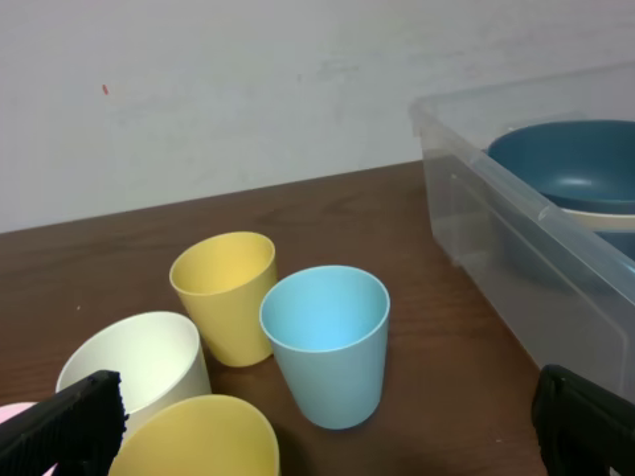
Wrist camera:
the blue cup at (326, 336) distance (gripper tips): 20.9 centimeters
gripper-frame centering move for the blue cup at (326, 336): 0.6 centimeters to the right, then 12.2 centimeters down
